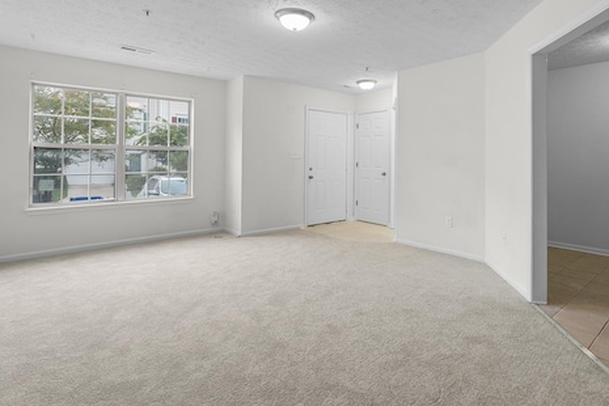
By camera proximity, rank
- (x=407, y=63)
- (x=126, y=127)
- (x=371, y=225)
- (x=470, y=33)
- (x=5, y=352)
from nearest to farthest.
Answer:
(x=5, y=352), (x=470, y=33), (x=407, y=63), (x=126, y=127), (x=371, y=225)

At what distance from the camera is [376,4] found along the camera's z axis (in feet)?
9.16

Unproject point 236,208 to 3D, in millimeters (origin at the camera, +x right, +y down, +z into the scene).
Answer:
(-1070, 63, 5914)

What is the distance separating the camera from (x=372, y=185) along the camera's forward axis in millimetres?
6717

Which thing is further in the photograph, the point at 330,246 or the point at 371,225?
the point at 371,225

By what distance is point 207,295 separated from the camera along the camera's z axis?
3409 mm

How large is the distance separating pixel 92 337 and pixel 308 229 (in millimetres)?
3916

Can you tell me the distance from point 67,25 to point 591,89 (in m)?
6.39

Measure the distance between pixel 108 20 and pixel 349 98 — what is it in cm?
438

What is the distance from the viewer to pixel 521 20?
2891 millimetres

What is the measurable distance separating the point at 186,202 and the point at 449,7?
4.77m

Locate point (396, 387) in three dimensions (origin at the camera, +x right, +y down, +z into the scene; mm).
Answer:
(518, 998, 1940)

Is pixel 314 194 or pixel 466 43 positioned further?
pixel 314 194

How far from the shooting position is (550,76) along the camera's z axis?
457 cm

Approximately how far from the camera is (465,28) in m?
3.16

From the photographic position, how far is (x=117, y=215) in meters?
5.36

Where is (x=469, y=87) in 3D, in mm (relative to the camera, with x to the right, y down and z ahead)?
(2094, -1468, 4006)

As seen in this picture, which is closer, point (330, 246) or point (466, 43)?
point (466, 43)

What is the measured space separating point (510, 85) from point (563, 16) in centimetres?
95

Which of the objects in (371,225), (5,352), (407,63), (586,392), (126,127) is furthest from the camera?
(371,225)

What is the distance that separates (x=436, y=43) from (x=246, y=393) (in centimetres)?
374

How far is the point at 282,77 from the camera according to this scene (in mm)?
5652

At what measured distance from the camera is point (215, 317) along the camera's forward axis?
2930 mm
